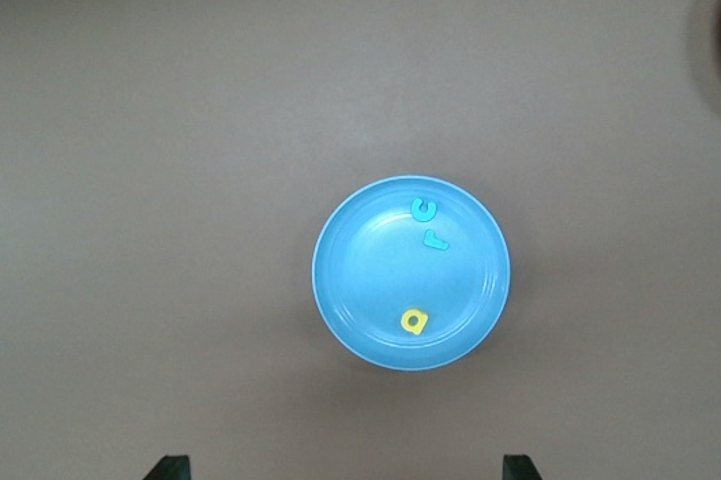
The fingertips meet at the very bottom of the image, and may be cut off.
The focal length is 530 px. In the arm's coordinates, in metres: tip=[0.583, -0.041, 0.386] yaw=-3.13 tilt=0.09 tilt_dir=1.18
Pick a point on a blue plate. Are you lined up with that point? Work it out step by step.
Blue plate: at (412, 263)
Spot straight below the gripper: (384, 263)
Gap right in the picture ≈ 0.028 m
Gap up in the picture ≈ 0.001 m
Picture right, in the arm's axes = (cos(yaw), sin(yaw)) = (cos(-3.13), sin(-3.13)) = (-1.000, -0.012)
Picture up, in the arm's axes = (-sin(yaw), cos(yaw)) = (0.012, -1.000)
Move = gap right × picture right + gap up × picture up = 0.028 × (-1.000, -0.012) + 0.001 × (0.012, -1.000) = (-0.028, -0.001) m
Goal = tip + move = (0.583, -0.041) + (-0.028, -0.001) = (0.555, -0.042) m
Distance to move = √((-0.028)² + (-0.001)²) = 0.028 m
Lined up (within 0.02 m)? 0.028 ≥ 0.02, so no
